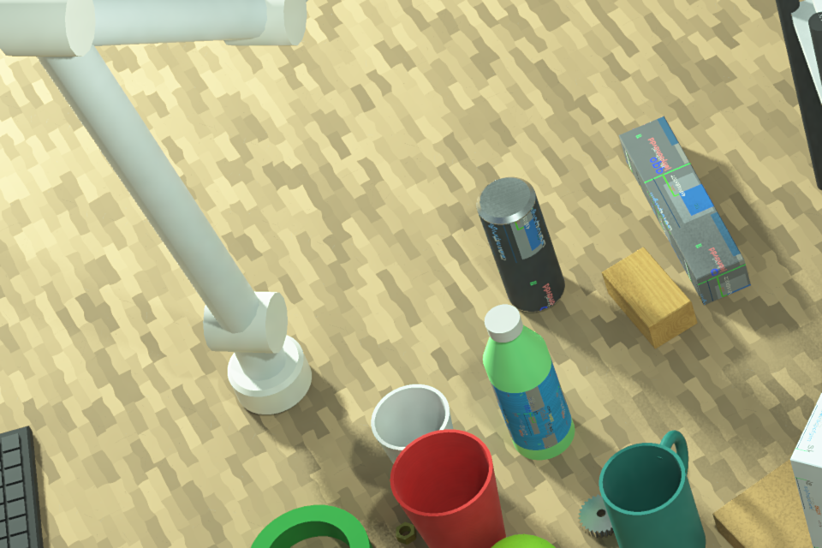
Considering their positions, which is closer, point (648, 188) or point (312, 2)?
point (648, 188)

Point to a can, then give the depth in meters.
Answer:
(521, 244), 2.724 meters

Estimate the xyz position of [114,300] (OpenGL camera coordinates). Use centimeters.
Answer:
(-27.9, -2.5, -293.4)

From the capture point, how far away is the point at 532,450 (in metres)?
2.689

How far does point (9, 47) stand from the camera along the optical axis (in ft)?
7.687

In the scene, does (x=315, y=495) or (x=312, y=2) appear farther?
(x=312, y=2)

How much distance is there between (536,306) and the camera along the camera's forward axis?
279.0 cm

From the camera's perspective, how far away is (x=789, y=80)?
2.900 m

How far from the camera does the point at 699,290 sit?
2.747m

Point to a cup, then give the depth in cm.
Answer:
[449, 490], 264.6 cm

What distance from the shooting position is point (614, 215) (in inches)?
112.19

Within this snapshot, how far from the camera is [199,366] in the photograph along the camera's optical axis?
285.7cm

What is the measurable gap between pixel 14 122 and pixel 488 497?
79.1cm

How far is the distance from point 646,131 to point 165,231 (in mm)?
508

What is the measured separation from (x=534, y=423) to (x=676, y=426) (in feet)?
0.415

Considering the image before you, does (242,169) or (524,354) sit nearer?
(524,354)

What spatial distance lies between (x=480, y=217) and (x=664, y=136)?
22.6 centimetres

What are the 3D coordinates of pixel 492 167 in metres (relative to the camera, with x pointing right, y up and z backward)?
(0.076, 0.100, -2.922)

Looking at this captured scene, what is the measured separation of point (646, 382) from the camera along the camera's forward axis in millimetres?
2722
